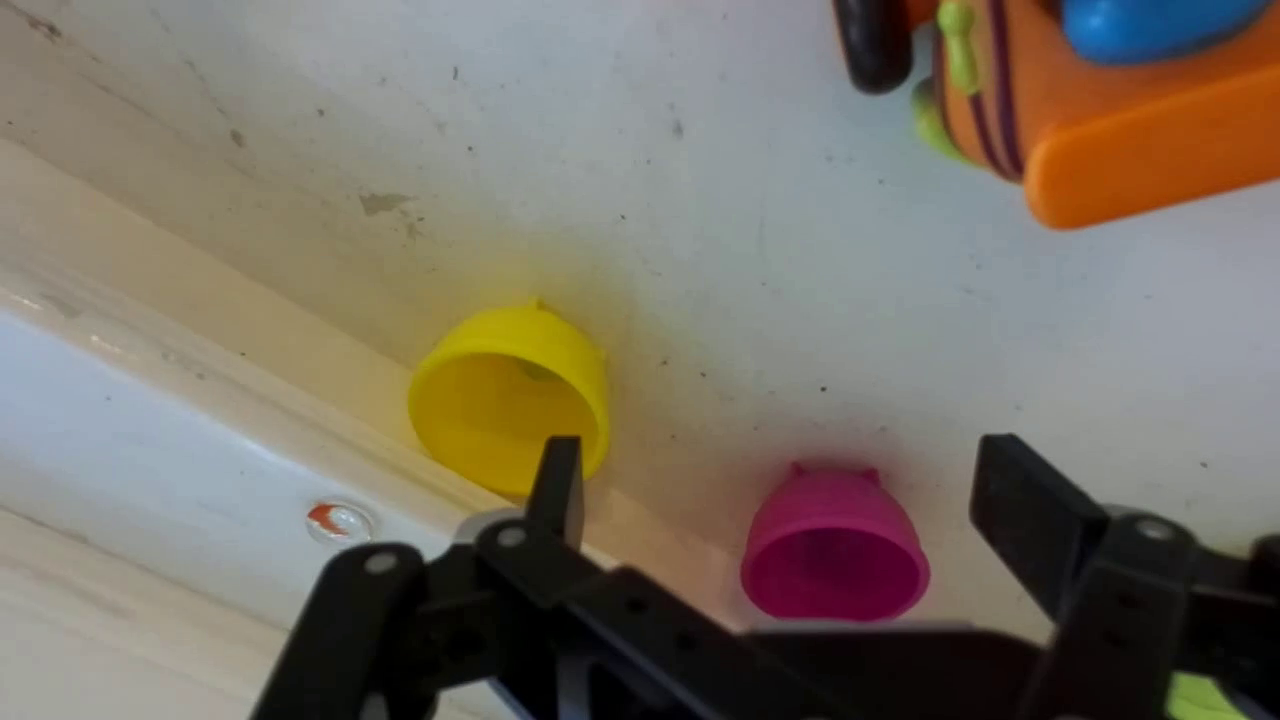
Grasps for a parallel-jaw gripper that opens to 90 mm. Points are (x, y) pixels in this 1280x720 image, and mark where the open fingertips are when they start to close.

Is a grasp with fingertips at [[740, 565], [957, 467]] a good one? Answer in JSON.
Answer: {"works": true}

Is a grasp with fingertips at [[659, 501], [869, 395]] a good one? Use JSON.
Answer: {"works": false, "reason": "slips"}

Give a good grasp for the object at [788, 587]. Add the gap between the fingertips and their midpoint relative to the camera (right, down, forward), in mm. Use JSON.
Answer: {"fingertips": [[709, 516], [954, 507]], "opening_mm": 80, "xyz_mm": [62, 50, 248]}

